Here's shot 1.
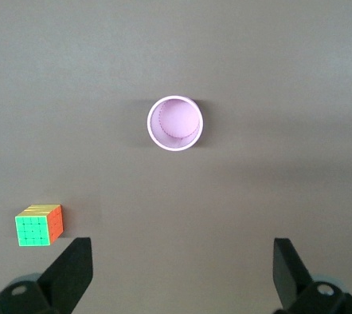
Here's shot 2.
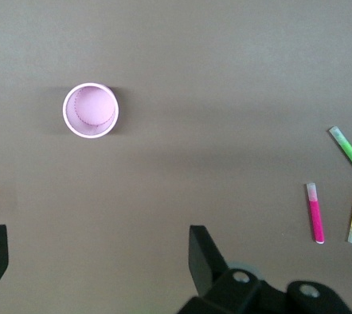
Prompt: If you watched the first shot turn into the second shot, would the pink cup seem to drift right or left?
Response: left

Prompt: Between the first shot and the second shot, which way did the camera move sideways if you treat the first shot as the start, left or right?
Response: right

